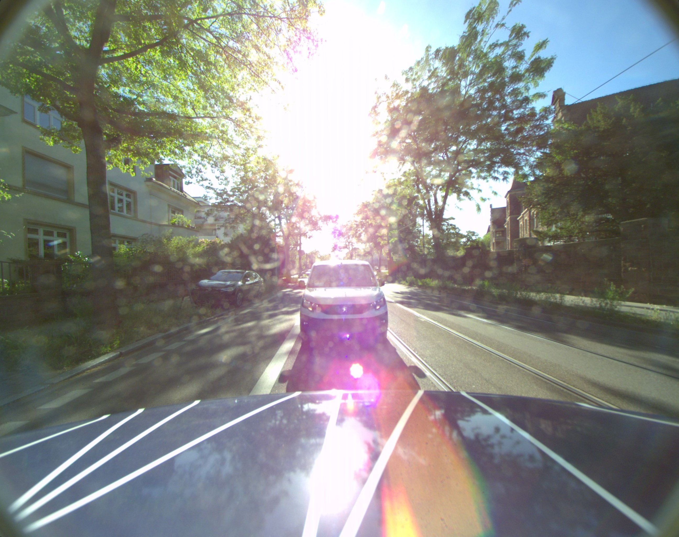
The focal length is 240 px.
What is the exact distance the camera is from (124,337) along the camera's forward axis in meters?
5.29

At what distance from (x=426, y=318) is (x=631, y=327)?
15.3ft

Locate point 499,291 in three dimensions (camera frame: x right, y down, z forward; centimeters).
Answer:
(642, 83, 966)

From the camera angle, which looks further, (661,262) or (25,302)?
(661,262)

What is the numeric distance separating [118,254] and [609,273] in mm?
22823

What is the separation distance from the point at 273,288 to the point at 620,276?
17.1 m

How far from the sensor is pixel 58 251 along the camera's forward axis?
39.5 feet

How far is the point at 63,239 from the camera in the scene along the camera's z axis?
42.9 ft

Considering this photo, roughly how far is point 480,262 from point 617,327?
442 inches

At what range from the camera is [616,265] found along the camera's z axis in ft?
28.3

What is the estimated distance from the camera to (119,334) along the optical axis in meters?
5.39

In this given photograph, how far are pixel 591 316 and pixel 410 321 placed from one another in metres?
4.69

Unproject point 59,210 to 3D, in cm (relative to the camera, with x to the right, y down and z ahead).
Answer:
(-1390, -298, 1180)

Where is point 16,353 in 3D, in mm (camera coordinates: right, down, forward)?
(-5568, 1402, 4090)

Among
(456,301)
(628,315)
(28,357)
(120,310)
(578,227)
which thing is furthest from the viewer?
(578,227)

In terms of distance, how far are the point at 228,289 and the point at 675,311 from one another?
14798mm

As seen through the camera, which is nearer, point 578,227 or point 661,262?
point 661,262

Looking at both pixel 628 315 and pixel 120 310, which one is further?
pixel 628 315

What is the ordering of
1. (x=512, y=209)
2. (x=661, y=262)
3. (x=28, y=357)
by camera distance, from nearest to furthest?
(x=28, y=357), (x=661, y=262), (x=512, y=209)

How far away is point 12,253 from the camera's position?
9999 mm

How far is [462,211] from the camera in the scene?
1871 cm

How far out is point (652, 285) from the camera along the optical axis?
25.2ft

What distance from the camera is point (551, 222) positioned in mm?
16393
